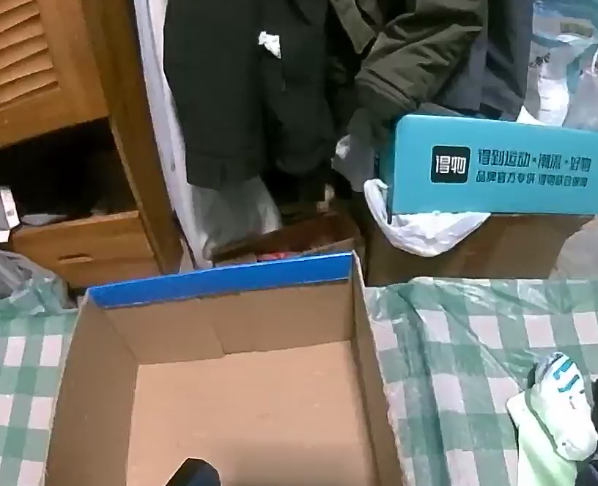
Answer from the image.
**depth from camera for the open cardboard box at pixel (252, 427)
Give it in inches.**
13.9 inches

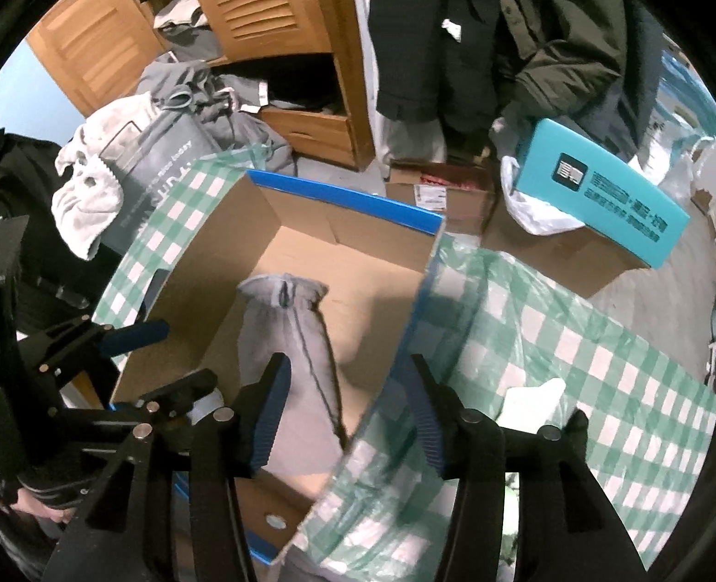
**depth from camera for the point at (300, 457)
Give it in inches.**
9.2 inches

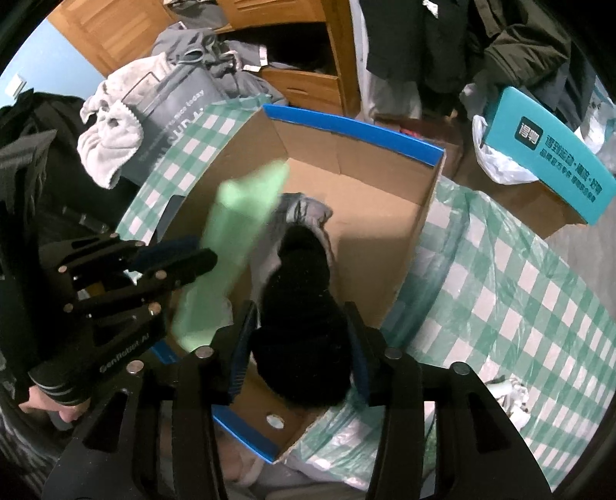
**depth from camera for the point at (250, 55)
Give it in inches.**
26.5 inches

